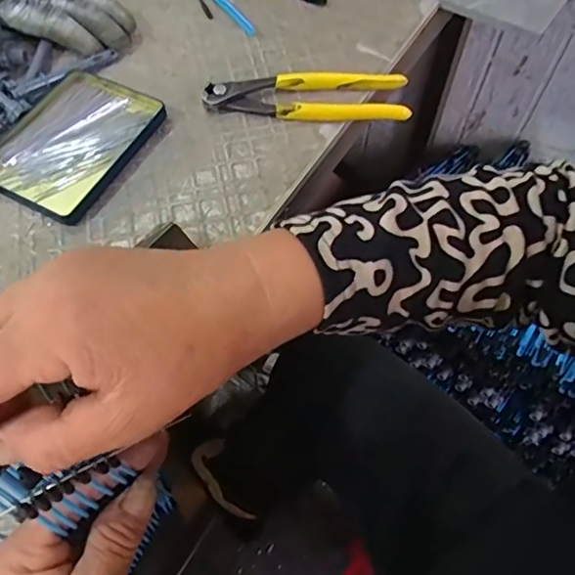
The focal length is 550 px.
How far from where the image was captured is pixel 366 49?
48.9 cm

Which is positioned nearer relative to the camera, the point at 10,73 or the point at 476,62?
the point at 10,73

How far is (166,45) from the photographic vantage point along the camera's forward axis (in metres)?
0.494

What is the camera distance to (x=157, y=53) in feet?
1.604

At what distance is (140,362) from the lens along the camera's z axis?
18.7cm

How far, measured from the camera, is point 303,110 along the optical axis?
17.32 inches

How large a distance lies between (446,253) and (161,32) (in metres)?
0.377

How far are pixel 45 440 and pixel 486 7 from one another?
51.9 cm

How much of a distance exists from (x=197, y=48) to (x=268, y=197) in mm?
176

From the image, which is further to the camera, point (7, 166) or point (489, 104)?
point (489, 104)

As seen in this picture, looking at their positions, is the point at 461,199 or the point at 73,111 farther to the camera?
the point at 73,111

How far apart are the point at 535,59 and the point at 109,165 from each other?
570 millimetres

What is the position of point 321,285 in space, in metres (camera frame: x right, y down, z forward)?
(0.014, -0.001, 0.226)

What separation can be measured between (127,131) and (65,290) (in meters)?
0.288

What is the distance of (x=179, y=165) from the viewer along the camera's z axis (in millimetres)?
428

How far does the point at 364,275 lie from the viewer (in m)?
0.235

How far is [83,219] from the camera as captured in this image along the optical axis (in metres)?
0.404

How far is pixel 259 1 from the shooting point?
0.516m

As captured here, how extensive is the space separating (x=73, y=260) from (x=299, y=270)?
0.087 meters

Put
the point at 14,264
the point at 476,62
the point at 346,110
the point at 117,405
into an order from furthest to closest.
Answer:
the point at 476,62 > the point at 346,110 > the point at 14,264 > the point at 117,405

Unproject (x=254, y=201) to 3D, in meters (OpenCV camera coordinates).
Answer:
(-0.025, -0.064, 0.411)

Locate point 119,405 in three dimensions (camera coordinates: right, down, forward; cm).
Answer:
(-5.8, 4.1, 19.1)

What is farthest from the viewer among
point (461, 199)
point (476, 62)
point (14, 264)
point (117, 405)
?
point (476, 62)
